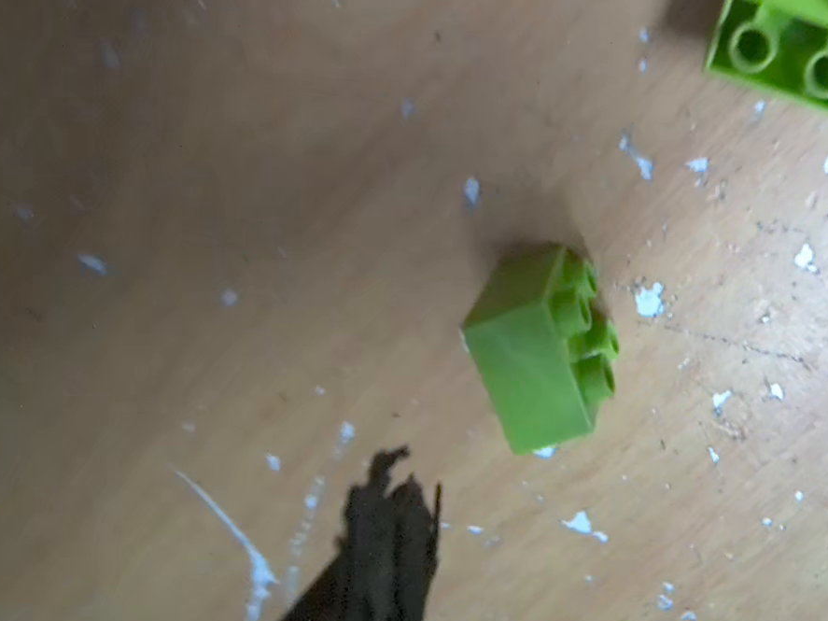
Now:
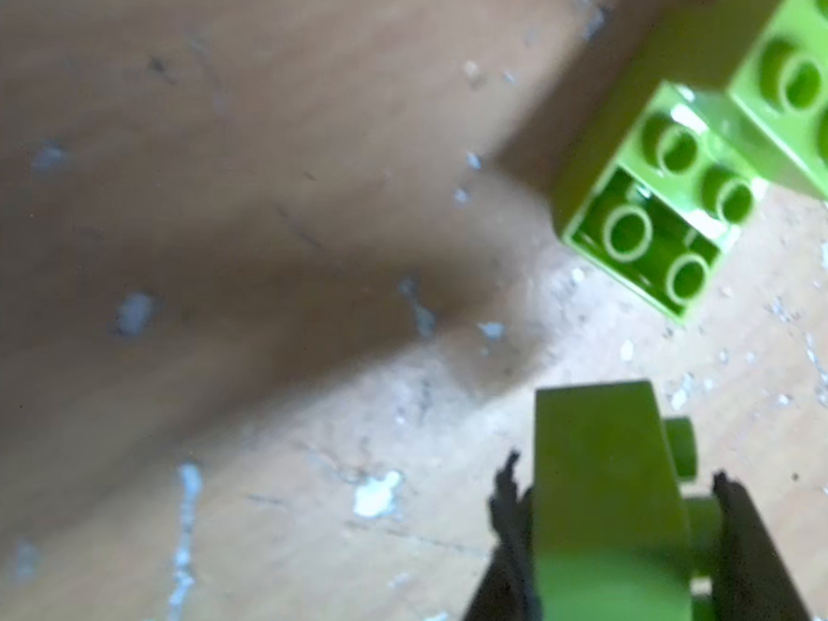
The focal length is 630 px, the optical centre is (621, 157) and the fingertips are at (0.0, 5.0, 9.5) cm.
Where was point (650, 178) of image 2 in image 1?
out of view
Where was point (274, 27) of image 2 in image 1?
out of view
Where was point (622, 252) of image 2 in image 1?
[752, 65]
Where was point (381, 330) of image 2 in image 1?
[617, 178]
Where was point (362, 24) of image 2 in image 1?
out of view
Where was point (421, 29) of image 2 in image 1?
out of view
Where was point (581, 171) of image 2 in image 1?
[720, 12]
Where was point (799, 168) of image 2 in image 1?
out of view
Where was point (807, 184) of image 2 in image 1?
out of view
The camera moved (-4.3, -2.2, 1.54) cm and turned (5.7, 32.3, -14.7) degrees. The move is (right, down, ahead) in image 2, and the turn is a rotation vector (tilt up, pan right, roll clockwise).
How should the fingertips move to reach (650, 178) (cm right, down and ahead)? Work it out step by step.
Match in image 1: out of view, so can't triangulate
Estimated depth ≈ 11.3 cm
Right of the camera = (x − centre x) × depth ÷ focal length = (650 − 621) × 11.3 ÷ 630 = 0.5 cm
Down from the camera = (y − centre y) × depth ÷ focal length = (178 − 157) × 11.3 ÷ 630 = 0.4 cm
From the fingertips = (right, down, depth) − fingertips = (0.5, 0.4, 11.3) − (0.0, 5.0, 9.5) = (0.5, -4.6, 1.8) cm
Between the fingers? no
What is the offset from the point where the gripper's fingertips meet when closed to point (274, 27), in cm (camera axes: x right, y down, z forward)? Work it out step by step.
Match in image 1: out of view, so can't triangulate
Estimated depth ≈ 10.0 cm
Right of the camera ≈ -5.5 cm
Down from the camera ≈ -1.9 cm
From the fingertips = (right, down, depth) − fingertips = (-5.5, -1.9, 10.0) − (0.0, 5.0, 9.5) = (-5.5, -6.9, 0.5) cm
Between the fingers? no
